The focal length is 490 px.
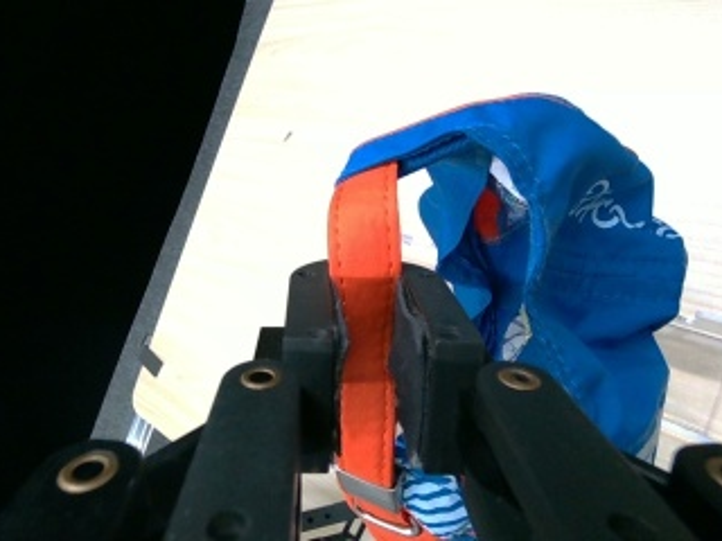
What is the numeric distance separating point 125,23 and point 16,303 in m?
0.710

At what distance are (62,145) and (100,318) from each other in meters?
0.457

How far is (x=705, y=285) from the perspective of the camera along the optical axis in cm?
34.0

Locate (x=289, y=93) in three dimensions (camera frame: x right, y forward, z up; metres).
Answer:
(-0.084, 0.569, 0.208)

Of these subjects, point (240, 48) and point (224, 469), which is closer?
point (224, 469)

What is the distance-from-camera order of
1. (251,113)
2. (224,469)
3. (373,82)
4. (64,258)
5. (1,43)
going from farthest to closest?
(64,258)
(1,43)
(251,113)
(373,82)
(224,469)

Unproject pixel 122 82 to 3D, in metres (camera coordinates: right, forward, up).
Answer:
(-0.578, 1.139, 0.458)

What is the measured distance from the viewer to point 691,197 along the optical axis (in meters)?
0.354

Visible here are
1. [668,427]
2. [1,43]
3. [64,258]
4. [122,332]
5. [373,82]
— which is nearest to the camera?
[668,427]

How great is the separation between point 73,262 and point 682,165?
3.996 ft

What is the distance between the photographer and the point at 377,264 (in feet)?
0.339

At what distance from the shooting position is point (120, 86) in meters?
1.138

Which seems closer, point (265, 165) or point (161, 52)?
point (265, 165)

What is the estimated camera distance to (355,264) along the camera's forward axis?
0.340 feet

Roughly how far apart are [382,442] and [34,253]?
1211 millimetres

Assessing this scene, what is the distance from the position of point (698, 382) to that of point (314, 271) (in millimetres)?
324

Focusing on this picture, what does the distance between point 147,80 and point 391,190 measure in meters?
1.311

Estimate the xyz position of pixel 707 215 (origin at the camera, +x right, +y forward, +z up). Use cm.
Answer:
(23.1, 34.7, 3.7)

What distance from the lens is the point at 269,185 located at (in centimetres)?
55.5

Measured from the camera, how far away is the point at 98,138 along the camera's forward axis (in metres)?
1.117

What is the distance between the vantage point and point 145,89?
1197mm

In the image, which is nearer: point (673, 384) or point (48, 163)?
point (673, 384)

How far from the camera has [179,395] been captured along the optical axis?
1.824ft
